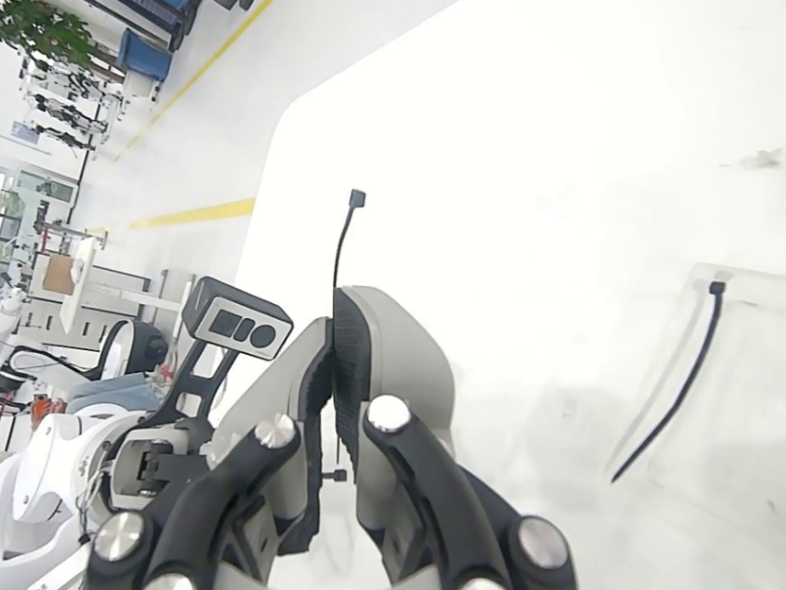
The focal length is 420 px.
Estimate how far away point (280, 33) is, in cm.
258.9
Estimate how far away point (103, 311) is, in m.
3.17
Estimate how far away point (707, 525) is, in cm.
16.6
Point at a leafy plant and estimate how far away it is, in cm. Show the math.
Position in the image: (19, 22)
Edge pixels: (24, 54), (44, 1)
Span in the image = √((44 − 24)² + (54 − 1)²) = 57 px
True span ≈ 58.2 cm
Depth = focal length × true span / span in the image = 420 × 58.2 / 57 = 428.8 cm
